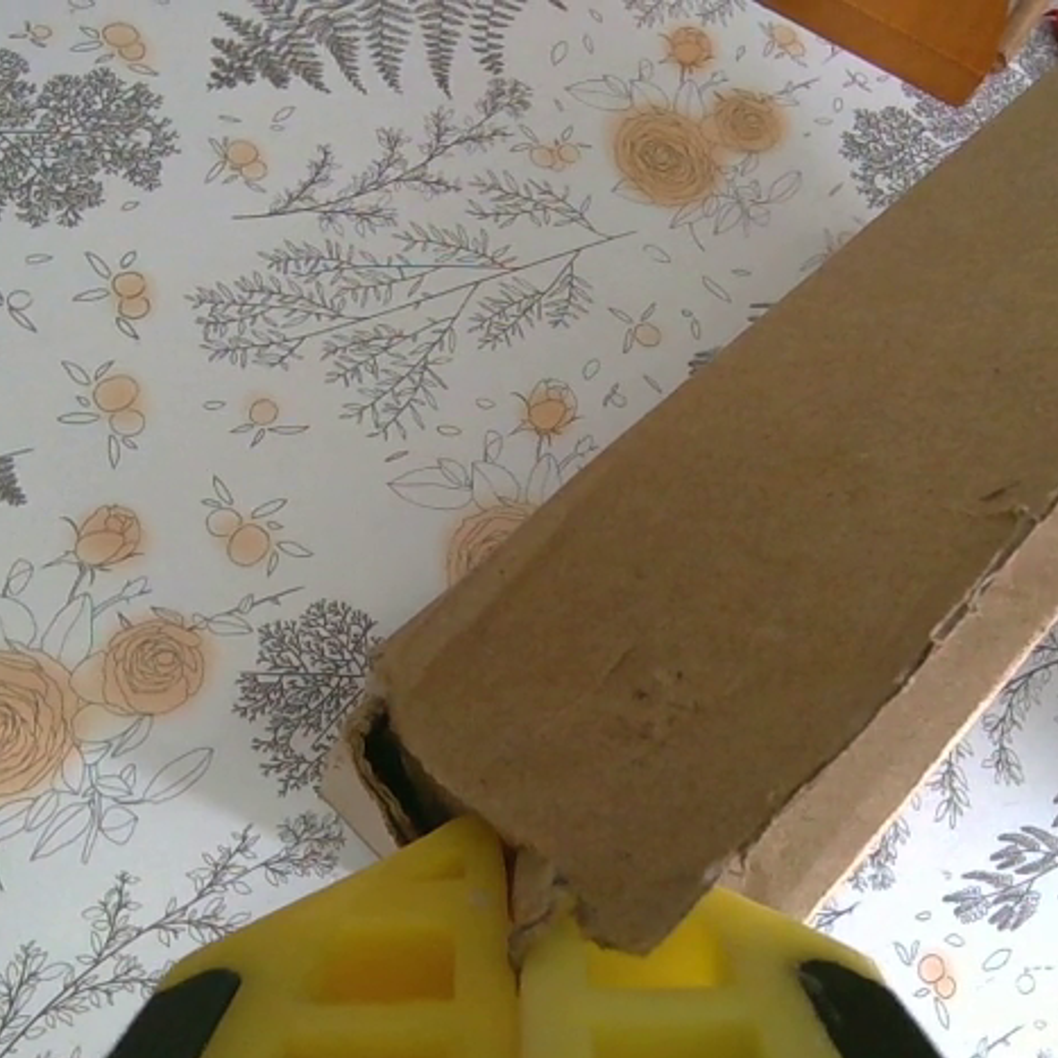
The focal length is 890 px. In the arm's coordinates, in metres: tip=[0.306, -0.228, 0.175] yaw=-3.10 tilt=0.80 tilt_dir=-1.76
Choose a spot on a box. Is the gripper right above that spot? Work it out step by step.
Box: at (714, 662)
Going straight down, the gripper lands at: (520, 868)
Offset right in the image ≈ 0.011 m
Offset up in the image ≈ 0.017 m
Image right, in the arm's axes = (cos(yaw), sin(yaw)) = (cos(-3.10), sin(-3.10)) = (-0.999, -0.042)
Image up, in the arm's axes = (-sin(yaw), cos(yaw)) = (0.042, -0.999)
Move = offset right · image right + offset up · image up = 0.011 · (-0.999, -0.042) + 0.017 · (0.042, -0.999) = (-0.010, -0.017) m
Goal = tip + move = (0.306, -0.228) + (-0.010, -0.017) = (0.296, -0.245) m
Distance to move = √((-0.010)² + (-0.017)²) = 0.01972 m
Lined up (within 0.02 m)? 0.01972 < 0.02, so yes
